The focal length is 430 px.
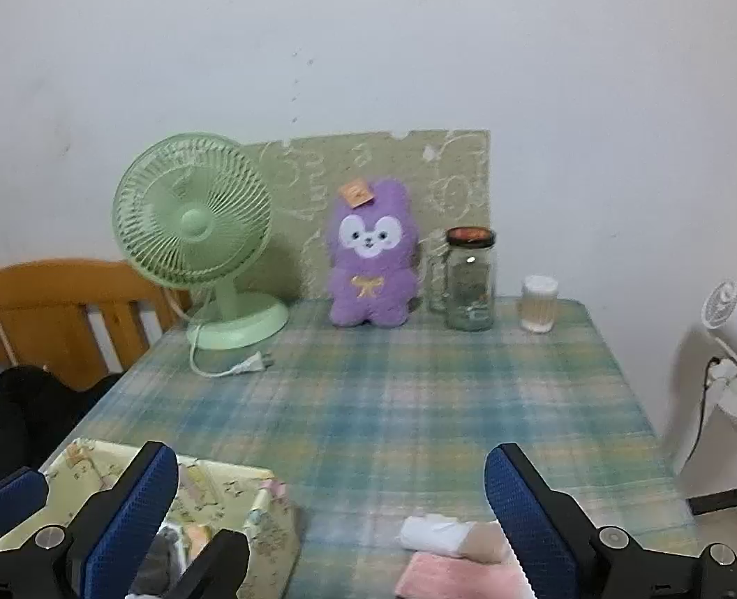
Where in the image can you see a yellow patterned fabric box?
[257, 522]

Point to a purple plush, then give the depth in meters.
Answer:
(372, 257), 0.623 meters

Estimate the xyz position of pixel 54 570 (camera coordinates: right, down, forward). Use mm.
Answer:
(-58, 50, 53)

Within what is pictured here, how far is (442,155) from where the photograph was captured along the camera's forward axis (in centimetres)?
64.4

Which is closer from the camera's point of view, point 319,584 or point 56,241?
point 319,584

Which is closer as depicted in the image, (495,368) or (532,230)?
(495,368)

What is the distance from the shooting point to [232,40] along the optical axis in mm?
588

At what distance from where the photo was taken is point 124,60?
0.605m

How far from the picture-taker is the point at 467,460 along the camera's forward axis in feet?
1.294

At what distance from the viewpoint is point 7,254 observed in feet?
2.645

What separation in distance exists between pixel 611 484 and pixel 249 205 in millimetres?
525

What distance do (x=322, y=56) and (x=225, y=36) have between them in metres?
0.171

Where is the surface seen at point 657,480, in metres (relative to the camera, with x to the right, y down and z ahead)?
(0.293, 0.170, 0.329)

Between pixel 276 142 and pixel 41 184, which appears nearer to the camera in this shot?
pixel 276 142

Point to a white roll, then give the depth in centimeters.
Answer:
[432, 532], 29.0 centimeters

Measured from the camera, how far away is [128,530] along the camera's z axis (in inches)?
2.84

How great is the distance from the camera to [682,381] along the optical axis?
741 mm

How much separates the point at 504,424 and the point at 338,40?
586 millimetres

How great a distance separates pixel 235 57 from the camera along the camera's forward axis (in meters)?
0.602

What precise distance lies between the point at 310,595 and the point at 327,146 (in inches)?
24.01
